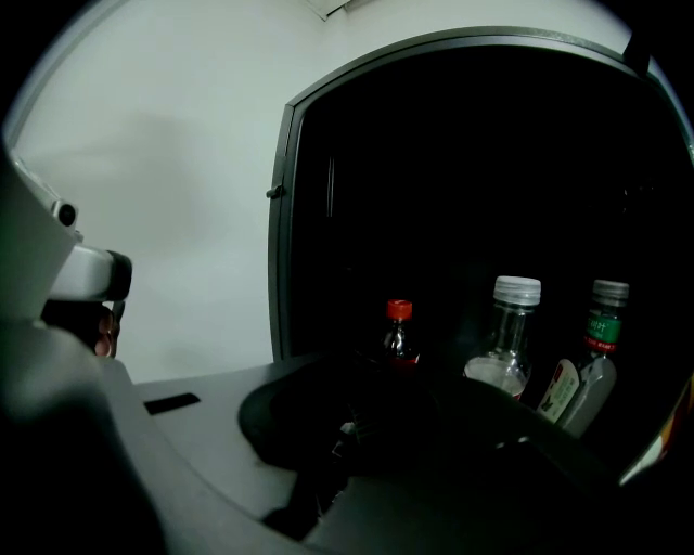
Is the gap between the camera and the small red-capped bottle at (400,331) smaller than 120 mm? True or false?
False
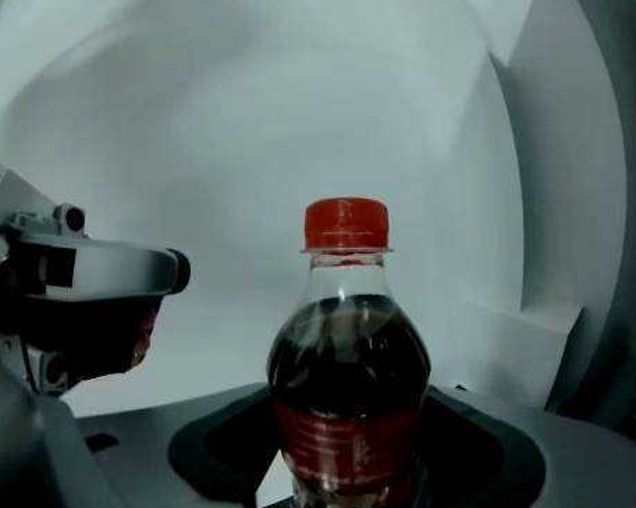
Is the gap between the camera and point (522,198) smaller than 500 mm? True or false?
True
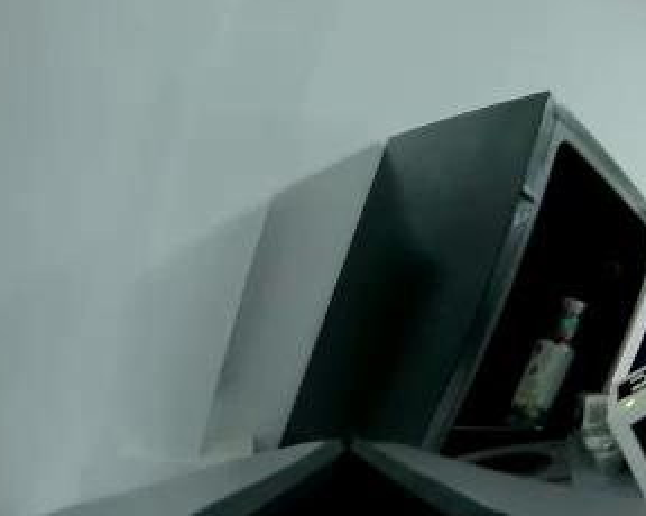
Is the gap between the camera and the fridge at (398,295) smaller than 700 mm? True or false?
True
